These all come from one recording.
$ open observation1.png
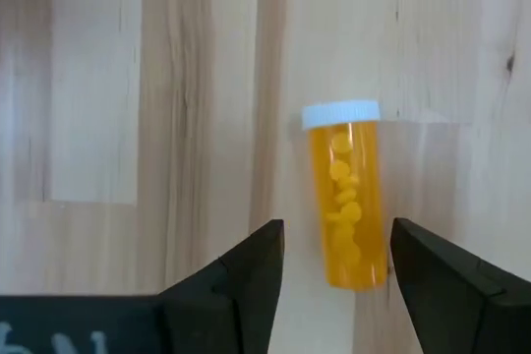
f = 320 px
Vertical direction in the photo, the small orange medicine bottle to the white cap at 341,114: up.
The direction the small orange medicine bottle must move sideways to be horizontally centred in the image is left.
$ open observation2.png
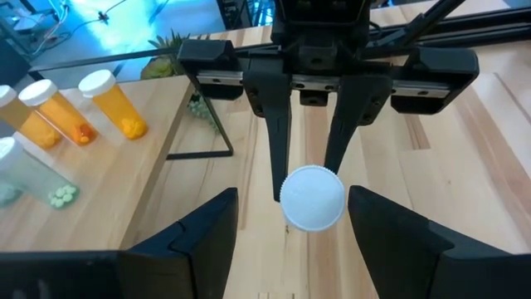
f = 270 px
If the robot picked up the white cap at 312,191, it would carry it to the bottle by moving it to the left in the frame.
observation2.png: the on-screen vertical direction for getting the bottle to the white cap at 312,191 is down
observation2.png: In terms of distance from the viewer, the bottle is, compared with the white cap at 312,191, farther.
